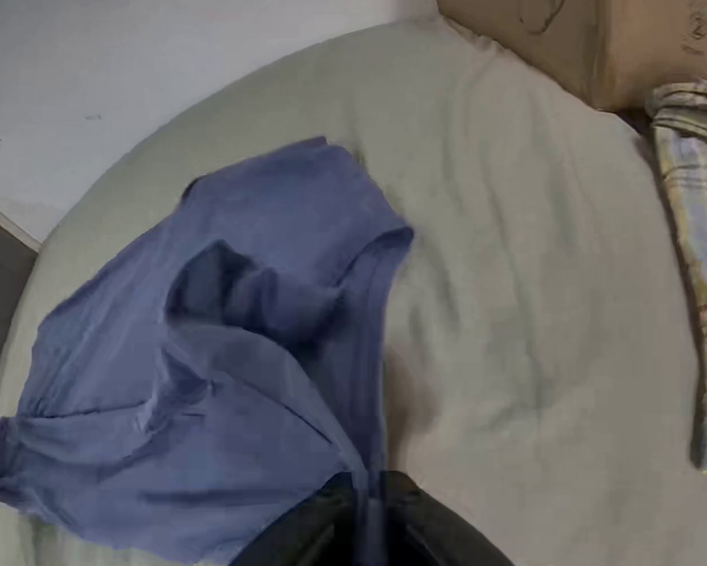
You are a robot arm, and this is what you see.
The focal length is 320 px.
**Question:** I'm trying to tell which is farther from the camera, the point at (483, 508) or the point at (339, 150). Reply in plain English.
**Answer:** Of the point at (483, 508) and the point at (339, 150), the one farther from the camera is the point at (339, 150).

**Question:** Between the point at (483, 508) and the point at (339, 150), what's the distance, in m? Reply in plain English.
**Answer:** Going straight from the point at (483, 508) to the point at (339, 150) covers 0.320 metres.

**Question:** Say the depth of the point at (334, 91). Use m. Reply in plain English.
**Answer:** The camera is separated from the point at (334, 91) by 0.423 metres.

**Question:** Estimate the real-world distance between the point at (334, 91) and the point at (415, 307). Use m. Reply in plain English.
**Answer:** Going straight from the point at (334, 91) to the point at (415, 307) covers 0.373 metres.

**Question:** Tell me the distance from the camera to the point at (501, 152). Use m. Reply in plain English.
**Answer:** The point at (501, 152) is at a depth of 0.257 metres.

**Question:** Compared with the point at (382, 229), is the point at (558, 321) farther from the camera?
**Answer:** no

